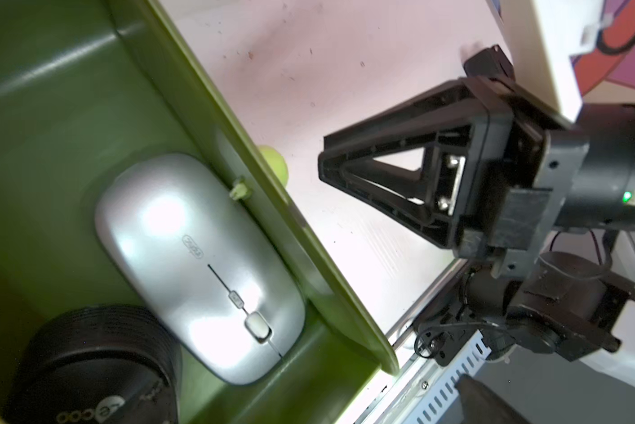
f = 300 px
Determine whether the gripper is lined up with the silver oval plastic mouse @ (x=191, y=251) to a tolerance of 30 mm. nope
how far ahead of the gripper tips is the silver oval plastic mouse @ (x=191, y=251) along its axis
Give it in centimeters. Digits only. 7.3
